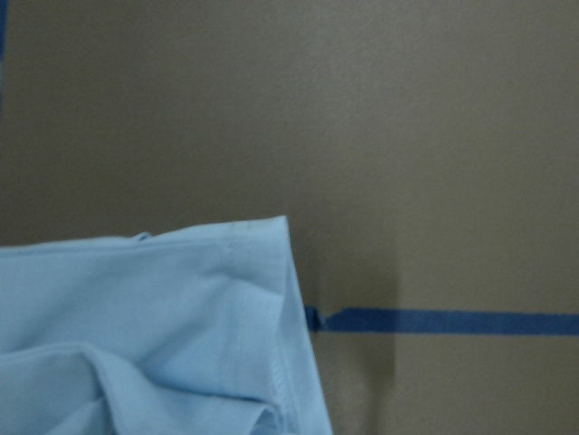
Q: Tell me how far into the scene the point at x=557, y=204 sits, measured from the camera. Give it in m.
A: 0.188 meters
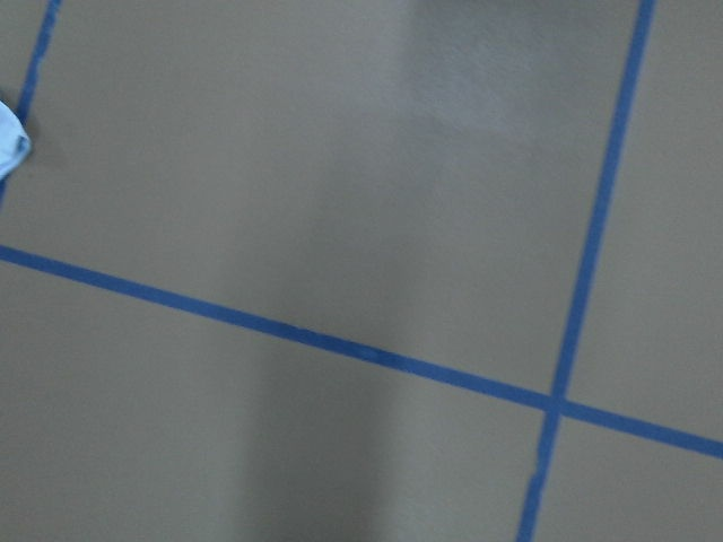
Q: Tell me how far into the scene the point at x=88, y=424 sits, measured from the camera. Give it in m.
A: 0.343 meters
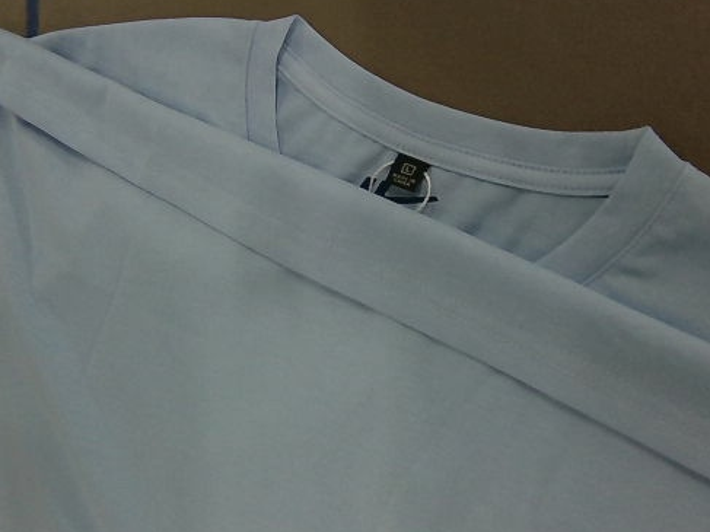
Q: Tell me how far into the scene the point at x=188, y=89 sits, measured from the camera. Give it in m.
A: 0.337 meters
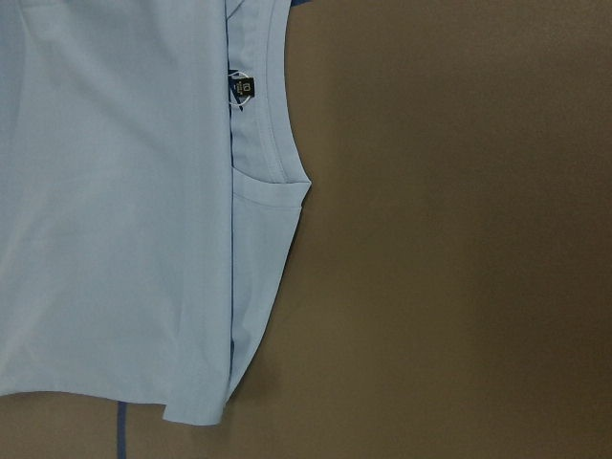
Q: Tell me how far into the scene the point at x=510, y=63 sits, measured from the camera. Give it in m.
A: 0.264 meters
